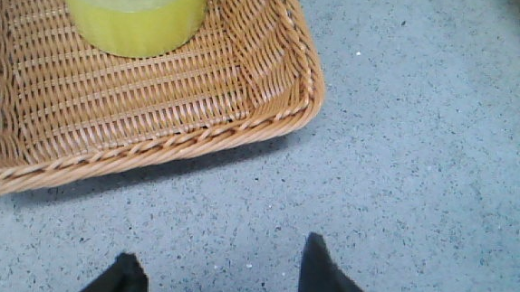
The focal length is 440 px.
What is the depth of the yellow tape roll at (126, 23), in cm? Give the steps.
Actual size ≈ 9.4 cm
Opposite edges: (75, 23), (200, 23)
Apparent size = 200 - 75 = 125 px
Depth = focal length * actual size / apparent size = 440 * 9.4 / 125 = 33.1 cm
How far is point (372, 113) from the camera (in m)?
0.354
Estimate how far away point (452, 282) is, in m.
0.306
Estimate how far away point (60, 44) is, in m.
0.350
